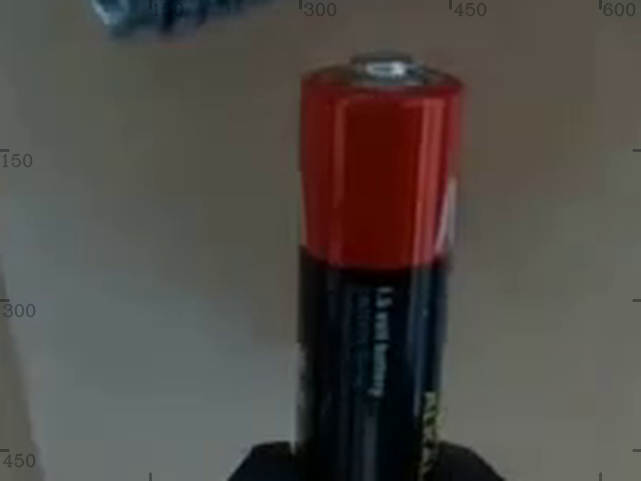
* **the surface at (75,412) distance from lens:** 121 mm.
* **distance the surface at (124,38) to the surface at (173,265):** 26 mm.
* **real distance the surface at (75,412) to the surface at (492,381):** 52 mm.
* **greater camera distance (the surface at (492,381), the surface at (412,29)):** The surface at (492,381).
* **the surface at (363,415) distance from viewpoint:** 89 mm.
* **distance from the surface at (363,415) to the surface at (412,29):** 40 mm.
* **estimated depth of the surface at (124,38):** 101 mm.
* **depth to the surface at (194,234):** 111 mm.
